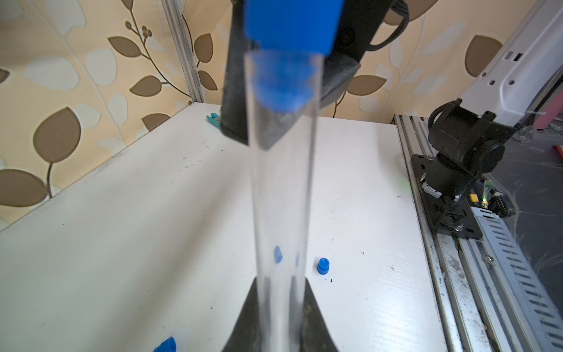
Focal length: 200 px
The spot at (185, 190) vs the spot at (415, 21), which is nearer the lens? Answer in a sentence.
Answer:
Pretty sure it's the spot at (185, 190).
What's the depth to the spot at (146, 76)? Answer in a sentence.
Answer:
The camera is 58.0 cm from the spot at (146, 76).
Length of the straight line joining the spot at (415, 21) and the spot at (59, 11)? Answer in a sentence.
Answer:
My estimate is 77.6 cm.
checking depth order, the spot at (57, 123) or the spot at (366, 91) nearer the camera? Answer in a sentence.
Answer:
That's the spot at (57, 123).
what is distance of the spot at (406, 203) to the camera
Tell me briefly.
Answer:
36.4 cm or so.
